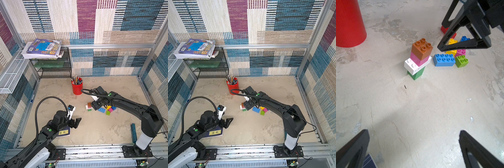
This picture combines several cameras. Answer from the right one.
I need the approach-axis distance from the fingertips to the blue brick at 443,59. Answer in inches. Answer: Something like 8.8 inches.
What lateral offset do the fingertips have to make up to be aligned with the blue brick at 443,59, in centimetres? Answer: My estimate is 8.6 centimetres to the right.
